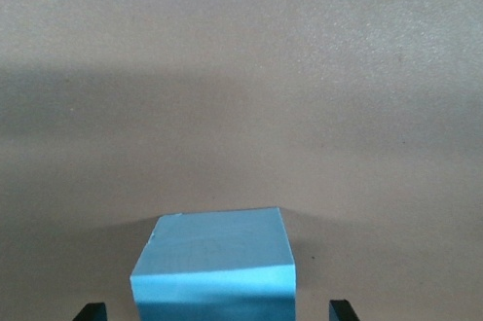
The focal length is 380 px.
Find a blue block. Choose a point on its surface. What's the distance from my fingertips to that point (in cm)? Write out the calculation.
Where the fingertips would meet: pixel (219, 308), depth ≈ 16.4 cm
Blue block: pixel (218, 311), depth ≈ 13.4 cm
Ahead = object depth − fingertip depth = 13.4 − 16.4 = -3.0 cm
Right of the fingertips ≈ 0.2 cm
Down from the fingertips ≈ -1.0 cm
Total distance = √(ahead² + right² + down²) = √((-3.0)² + 0.2² + (-1.0)²) = 3.2 cm
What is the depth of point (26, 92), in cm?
17.4
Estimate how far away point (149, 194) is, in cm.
18.8
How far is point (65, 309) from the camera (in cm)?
20.4
